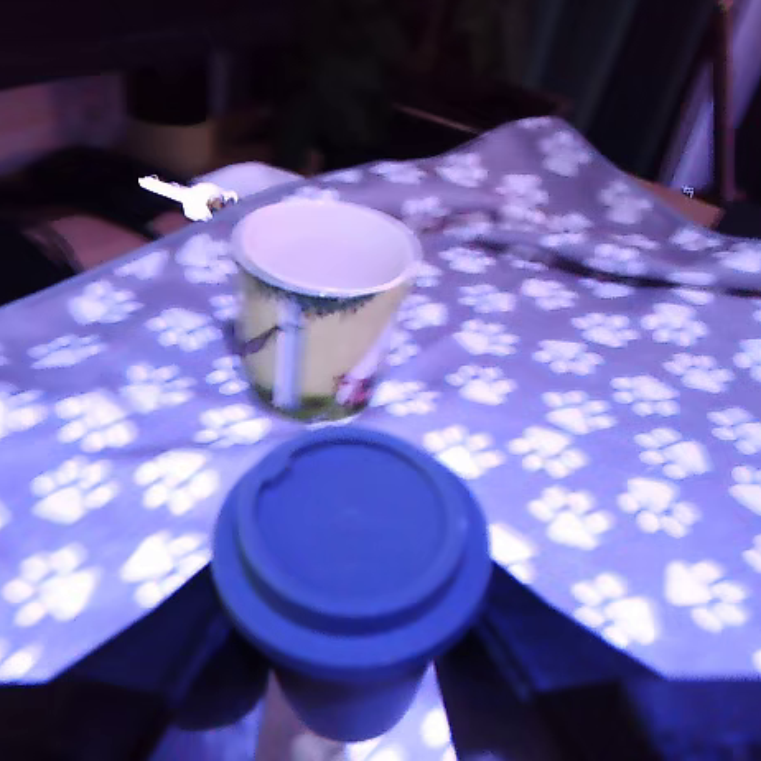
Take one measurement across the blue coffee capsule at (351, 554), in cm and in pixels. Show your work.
True size ≈ 3.3 cm
Edge pixels: (274, 662), (424, 454)
Apparent size = √((424 - 274)² + (662 - 454)²) = 256 px
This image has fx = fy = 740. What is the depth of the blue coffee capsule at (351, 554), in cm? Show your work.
Distance from the camera = focal length × true size / apparent size = 740 × 3.3 / 256 = 9.5 cm
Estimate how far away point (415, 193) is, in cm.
47.6
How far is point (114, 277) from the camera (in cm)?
41.3
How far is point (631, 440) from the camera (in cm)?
36.7
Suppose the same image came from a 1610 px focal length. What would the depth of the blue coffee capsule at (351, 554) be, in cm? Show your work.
Distance from the camera = focal length × true size / apparent size = 1610 × 3.3 / 256 = 20.8 cm
